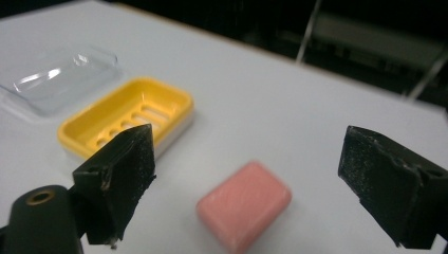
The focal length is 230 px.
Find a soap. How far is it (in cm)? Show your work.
Pixel: (243, 204)
Opposite edges: (214, 234), (273, 175)
Apparent size = √((273 - 214)² + (234 - 175)²) = 83 px
Physical size ≈ 7.5 cm
Depth = focal length × physical size / apparent size = 230 × 7.5 / 83 = 20.8 cm
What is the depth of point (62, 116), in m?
0.283
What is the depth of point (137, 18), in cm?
52.6
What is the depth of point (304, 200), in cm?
23.1
